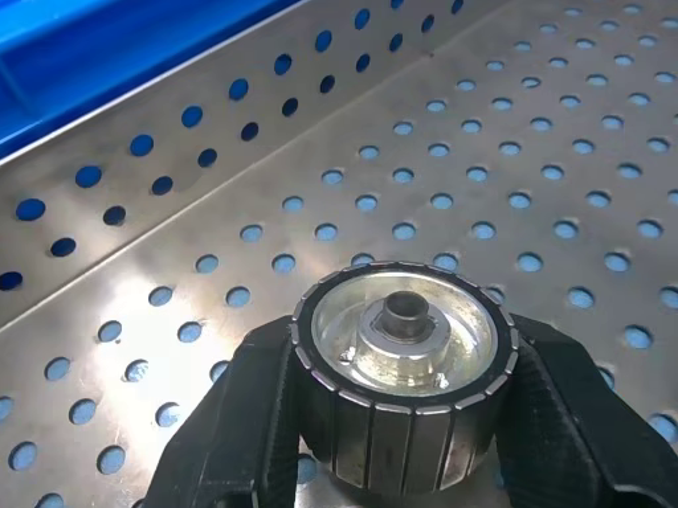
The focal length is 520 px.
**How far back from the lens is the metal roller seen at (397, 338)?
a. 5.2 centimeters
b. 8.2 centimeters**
b.

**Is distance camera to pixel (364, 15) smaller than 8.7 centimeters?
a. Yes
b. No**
b.

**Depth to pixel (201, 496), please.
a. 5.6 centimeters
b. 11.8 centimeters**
a.

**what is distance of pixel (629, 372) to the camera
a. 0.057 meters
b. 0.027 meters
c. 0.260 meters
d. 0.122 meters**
d.

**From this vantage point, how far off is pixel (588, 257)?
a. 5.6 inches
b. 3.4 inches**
a.

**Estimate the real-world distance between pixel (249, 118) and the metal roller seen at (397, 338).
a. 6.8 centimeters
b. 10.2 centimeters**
b.

